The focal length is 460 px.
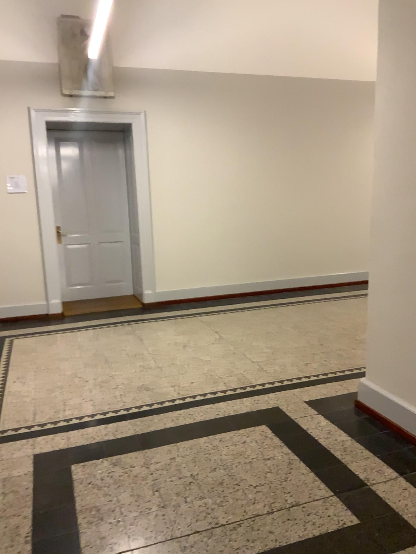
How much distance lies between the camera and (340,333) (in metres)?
4.80

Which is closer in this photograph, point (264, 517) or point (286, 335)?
point (264, 517)

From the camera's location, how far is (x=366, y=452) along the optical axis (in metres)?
2.62

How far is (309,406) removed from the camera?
10.5ft

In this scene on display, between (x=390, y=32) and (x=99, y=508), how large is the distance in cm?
304

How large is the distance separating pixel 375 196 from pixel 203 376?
1915 mm

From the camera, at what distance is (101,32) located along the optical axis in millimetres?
3951

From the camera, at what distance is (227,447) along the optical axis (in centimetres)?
270

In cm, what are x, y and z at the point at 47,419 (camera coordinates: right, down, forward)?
(-107, 100, 309)

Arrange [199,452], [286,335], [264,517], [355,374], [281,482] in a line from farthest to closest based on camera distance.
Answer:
[286,335], [355,374], [199,452], [281,482], [264,517]

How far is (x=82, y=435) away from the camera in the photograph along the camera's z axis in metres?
2.89

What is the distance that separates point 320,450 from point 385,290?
3.46 feet

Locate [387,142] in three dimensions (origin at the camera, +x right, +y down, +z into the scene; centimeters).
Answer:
(107, -76, 274)

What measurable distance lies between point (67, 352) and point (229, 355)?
5.06 feet

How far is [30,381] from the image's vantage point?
376 cm

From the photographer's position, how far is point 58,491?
2.33 metres

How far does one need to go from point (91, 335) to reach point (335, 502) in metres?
3.27

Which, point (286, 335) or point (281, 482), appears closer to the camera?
point (281, 482)

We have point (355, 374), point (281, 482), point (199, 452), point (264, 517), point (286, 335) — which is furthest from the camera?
point (286, 335)

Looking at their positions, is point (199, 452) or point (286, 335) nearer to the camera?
point (199, 452)

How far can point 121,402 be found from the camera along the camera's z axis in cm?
333

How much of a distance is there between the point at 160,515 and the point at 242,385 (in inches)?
60.4

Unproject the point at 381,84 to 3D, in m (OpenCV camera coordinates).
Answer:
(1.05, -1.12, 2.78)
